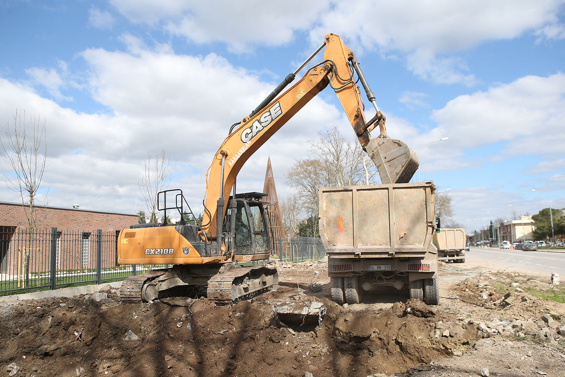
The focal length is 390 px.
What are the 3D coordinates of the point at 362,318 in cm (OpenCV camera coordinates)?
(139, 226, 677)

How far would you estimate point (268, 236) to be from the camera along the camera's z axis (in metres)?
10.5

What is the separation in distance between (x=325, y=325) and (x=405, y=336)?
1.51m

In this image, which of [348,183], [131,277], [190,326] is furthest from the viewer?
[348,183]

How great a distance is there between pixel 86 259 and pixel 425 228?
14.2 metres

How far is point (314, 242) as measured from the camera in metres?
29.3

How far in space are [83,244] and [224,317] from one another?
12356mm

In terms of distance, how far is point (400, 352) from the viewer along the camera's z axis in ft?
18.9

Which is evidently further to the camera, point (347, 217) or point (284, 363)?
point (347, 217)

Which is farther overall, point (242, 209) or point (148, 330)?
point (242, 209)

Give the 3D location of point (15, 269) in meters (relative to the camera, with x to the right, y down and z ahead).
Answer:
(-11.18, 3.38, 16.32)

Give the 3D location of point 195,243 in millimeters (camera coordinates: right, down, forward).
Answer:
(-1941, 1224, 8681)

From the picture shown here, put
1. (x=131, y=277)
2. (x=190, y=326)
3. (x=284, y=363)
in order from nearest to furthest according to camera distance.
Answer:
(x=284, y=363) → (x=190, y=326) → (x=131, y=277)

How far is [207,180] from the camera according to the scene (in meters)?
9.49

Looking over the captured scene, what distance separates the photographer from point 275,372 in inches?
215

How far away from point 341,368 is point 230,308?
2816 millimetres

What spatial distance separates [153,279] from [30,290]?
4.72m

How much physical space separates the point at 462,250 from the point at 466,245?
58 cm

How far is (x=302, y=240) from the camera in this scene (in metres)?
26.9

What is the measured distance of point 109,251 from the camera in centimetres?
1437

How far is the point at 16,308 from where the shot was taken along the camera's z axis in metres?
9.10

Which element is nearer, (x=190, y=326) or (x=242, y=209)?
(x=190, y=326)

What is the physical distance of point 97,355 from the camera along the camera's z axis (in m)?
6.08
